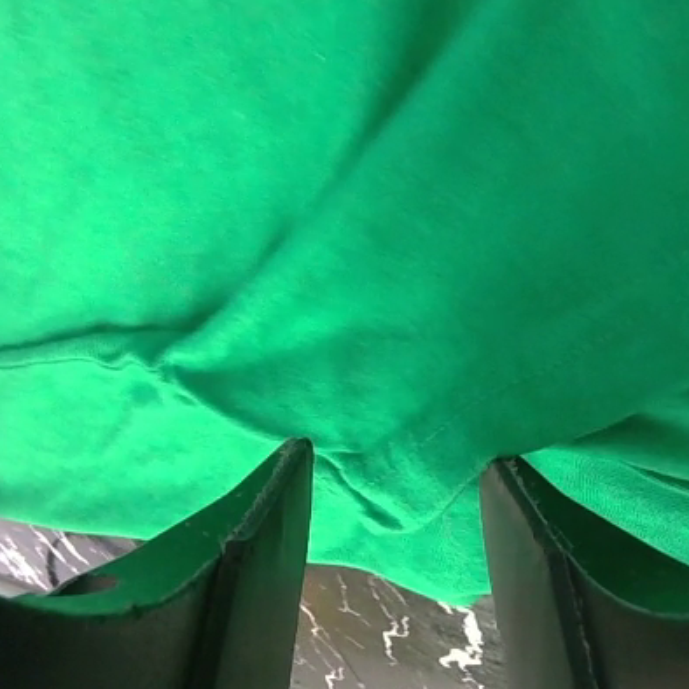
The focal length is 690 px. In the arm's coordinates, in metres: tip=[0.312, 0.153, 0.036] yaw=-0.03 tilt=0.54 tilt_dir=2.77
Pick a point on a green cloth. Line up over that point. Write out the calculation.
Green cloth: pixel (595, 207)
Where the gripper would land: (436, 397)
Gap right in the picture ≈ 0.028 m
Gap up in the picture ≈ 0.056 m
Picture right, in the arm's axes = (cos(yaw), sin(yaw)) = (cos(-0.03), sin(-0.03)) = (1.000, -0.030)
Picture up, in the arm's axes = (-sin(yaw), cos(yaw)) = (0.030, 1.000)
Move = gap right × picture right + gap up × picture up = 0.028 × (1.000, -0.030) + 0.056 × (0.030, 1.000) = (0.030, 0.055) m
Goal = tip + move = (0.312, 0.153) + (0.030, 0.055) = (0.342, 0.208) m
Distance to move = √(0.030² + 0.055²) = 0.063 m
Lined up already (within 0.02 m)? 0.063 ≥ 0.02, so no
